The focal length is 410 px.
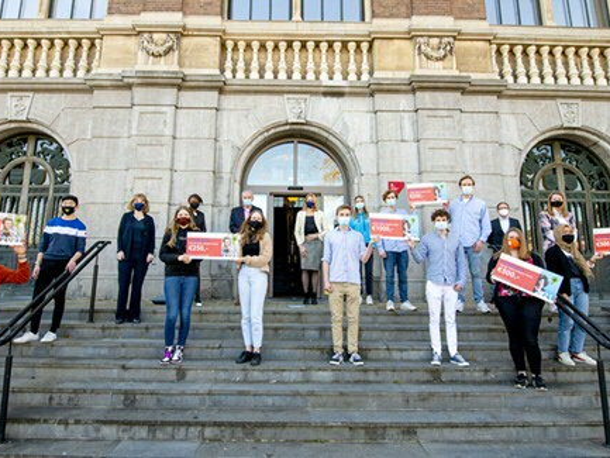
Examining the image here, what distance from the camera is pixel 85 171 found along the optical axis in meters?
9.34

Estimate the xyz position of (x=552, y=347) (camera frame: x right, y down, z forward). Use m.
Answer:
(3.60, 1.73, 6.26)

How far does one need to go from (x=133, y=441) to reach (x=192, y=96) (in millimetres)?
7769

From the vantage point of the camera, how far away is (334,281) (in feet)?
18.4

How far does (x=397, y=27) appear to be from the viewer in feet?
33.5

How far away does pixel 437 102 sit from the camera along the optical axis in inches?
389

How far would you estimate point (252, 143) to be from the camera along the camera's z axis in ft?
32.2

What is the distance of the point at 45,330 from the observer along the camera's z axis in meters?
6.26

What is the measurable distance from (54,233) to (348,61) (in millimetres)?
7718

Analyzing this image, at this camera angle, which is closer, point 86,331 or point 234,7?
point 86,331

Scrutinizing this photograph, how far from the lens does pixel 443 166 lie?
9.58 meters

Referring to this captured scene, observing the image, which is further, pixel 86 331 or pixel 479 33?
pixel 479 33

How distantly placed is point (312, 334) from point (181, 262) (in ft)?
7.62

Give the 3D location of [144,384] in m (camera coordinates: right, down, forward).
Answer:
(-1.99, 1.91, 4.99)

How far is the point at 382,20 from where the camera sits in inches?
404

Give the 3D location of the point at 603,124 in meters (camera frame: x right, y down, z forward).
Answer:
(7.26, -2.55, 10.55)

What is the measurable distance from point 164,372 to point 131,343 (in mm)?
923

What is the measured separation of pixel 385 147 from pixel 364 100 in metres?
1.31

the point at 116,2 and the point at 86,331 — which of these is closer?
the point at 86,331

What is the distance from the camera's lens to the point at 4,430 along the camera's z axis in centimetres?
396

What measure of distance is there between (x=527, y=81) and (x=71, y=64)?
1128cm
